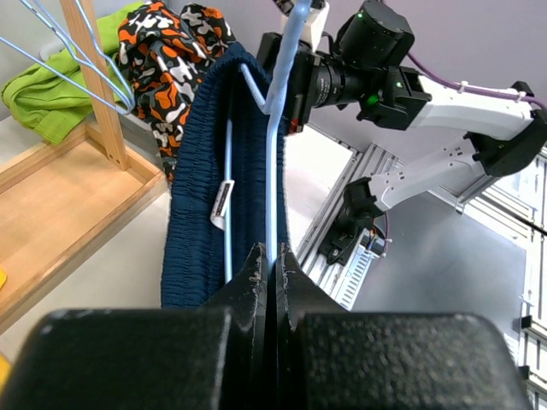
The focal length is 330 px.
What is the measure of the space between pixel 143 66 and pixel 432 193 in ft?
2.560

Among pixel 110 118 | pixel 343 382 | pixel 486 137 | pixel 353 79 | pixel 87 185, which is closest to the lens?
pixel 343 382

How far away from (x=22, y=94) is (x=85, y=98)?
0.102 m

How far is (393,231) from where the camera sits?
32.23 inches

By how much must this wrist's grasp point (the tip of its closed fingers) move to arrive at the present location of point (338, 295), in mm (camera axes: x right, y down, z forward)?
(130, 170, 547)

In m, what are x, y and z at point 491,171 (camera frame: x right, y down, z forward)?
(0.347, -0.055, 0.536)

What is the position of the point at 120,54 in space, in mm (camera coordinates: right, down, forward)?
(-303, -292, 640)

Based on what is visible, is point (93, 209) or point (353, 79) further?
point (93, 209)

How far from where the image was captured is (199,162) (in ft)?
0.772

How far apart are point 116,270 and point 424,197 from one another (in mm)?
768

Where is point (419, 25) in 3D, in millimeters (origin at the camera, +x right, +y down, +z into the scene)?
(305, -385, 708)

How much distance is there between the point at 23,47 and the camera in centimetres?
70.1

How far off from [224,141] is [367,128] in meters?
0.777

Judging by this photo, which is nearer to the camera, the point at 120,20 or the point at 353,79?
the point at 353,79

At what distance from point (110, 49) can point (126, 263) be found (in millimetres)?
452

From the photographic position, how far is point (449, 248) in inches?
32.70

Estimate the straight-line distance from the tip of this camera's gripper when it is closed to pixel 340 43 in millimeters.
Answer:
330

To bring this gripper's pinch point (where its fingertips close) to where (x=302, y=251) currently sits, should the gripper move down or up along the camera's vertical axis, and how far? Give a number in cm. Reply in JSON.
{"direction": "down", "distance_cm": 8.4}

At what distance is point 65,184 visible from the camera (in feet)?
2.242

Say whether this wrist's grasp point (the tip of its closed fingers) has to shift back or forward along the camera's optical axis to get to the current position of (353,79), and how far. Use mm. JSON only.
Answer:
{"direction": "forward", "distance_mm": 254}

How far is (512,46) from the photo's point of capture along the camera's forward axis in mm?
652

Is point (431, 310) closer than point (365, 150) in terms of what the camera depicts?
Yes

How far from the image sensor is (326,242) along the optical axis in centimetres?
75.2

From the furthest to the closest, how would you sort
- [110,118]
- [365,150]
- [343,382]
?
[365,150] > [110,118] > [343,382]

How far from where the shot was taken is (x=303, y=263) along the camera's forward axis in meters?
0.719

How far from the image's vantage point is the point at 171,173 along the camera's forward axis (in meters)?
0.692

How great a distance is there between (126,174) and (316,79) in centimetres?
53.0
